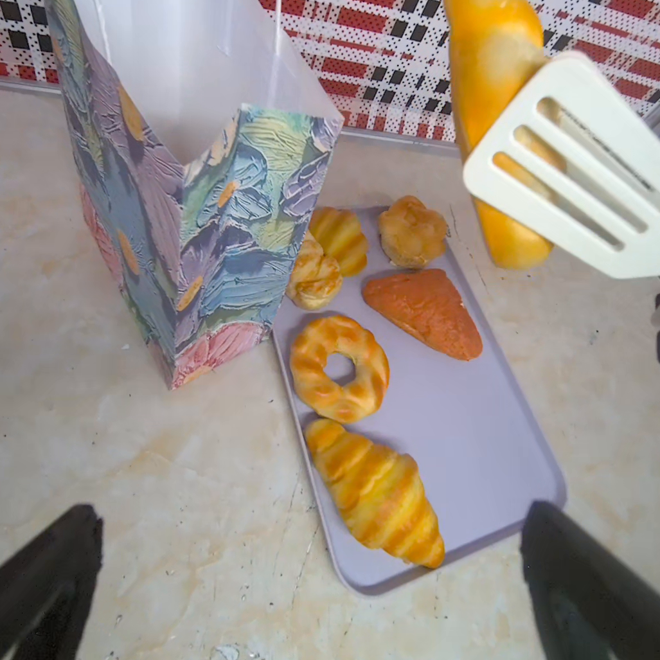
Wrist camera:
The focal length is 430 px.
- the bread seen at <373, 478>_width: 7.4cm.
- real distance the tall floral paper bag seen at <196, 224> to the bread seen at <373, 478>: 25.3cm.
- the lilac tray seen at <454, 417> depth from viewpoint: 46.6cm.
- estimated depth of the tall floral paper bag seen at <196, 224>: 23.6cm.
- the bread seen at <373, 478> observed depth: 36.7cm.
